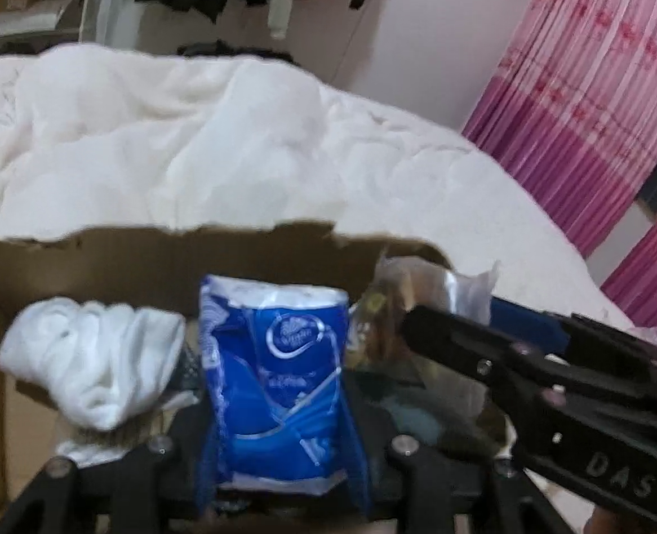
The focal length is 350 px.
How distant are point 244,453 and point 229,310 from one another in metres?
0.042

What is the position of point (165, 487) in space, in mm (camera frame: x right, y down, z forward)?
(-34, 47, 57)

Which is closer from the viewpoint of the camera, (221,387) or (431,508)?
(431,508)

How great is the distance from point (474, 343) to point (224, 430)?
0.087m

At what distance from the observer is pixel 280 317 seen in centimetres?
9.2

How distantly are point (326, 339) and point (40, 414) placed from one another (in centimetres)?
16.5

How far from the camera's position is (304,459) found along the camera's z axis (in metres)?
0.091

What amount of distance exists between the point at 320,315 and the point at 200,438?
0.046m

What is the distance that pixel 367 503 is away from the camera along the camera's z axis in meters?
0.063

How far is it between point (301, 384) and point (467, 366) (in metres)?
0.059

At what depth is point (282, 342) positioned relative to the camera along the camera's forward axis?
91 millimetres

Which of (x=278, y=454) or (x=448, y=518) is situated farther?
(x=278, y=454)

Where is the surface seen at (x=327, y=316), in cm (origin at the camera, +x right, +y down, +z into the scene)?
(0.0, 1.4, 9.5)

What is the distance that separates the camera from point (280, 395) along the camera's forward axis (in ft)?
0.299

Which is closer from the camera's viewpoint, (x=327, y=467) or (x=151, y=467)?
(x=151, y=467)

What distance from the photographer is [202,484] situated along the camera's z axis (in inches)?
2.50

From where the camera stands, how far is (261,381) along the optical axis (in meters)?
0.090

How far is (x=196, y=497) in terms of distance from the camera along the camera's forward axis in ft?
0.190

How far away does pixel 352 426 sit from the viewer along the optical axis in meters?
0.083

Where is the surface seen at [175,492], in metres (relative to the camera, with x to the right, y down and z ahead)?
(-0.031, 0.048, 0.057)
